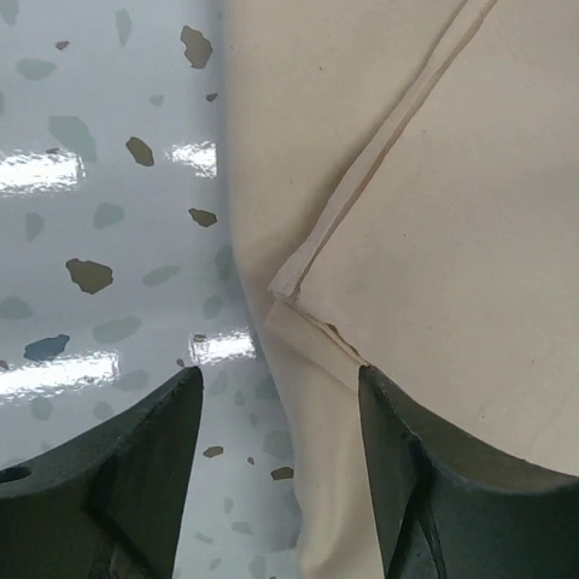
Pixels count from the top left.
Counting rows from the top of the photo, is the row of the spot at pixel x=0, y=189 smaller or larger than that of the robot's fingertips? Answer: Smaller.
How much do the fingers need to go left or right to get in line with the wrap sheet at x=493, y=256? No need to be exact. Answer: 91 millimeters to the right.
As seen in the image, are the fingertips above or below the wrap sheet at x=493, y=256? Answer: Below.
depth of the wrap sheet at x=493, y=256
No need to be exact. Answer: 207 millimeters.
